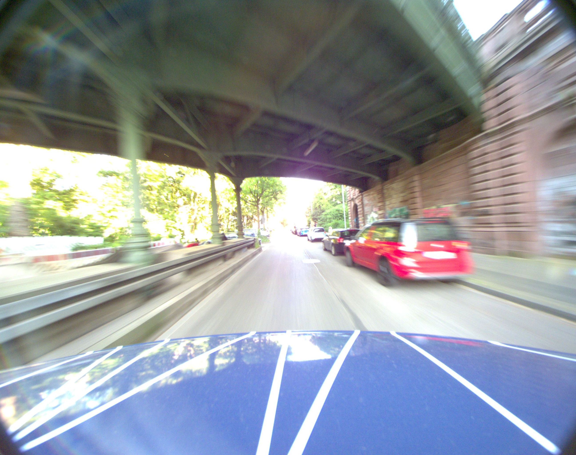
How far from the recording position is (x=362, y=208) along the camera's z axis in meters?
19.7

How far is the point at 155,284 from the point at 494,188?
10255 millimetres

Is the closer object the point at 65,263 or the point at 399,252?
the point at 399,252

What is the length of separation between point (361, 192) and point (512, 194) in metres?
14.1

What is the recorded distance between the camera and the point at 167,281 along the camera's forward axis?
12.9ft

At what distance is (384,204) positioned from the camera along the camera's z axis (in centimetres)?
1529

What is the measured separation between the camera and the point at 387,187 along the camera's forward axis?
14.7 metres

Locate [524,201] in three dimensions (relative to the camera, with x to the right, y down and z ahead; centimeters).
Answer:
(720, -87, 619)

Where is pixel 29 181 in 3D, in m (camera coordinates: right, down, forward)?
(-15.49, -2.88, 12.08)

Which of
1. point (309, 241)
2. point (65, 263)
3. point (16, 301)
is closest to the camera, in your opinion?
point (16, 301)

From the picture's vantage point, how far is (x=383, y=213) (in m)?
15.3

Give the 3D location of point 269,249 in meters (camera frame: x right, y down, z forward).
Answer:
(-1.60, 1.58, 16.27)

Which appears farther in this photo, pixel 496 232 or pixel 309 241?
pixel 309 241

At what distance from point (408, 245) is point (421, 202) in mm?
8309

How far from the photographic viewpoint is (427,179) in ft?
34.3

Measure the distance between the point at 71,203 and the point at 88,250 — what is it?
925 inches

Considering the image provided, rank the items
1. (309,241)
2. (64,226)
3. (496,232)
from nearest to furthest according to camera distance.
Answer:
(496,232) < (64,226) < (309,241)

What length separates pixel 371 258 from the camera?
5.54 metres

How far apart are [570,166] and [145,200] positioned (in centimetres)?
2702

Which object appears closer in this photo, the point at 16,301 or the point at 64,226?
the point at 16,301

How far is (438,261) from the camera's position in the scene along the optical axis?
14.1 ft

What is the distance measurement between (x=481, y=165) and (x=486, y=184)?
71 centimetres

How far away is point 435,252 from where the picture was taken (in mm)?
4233
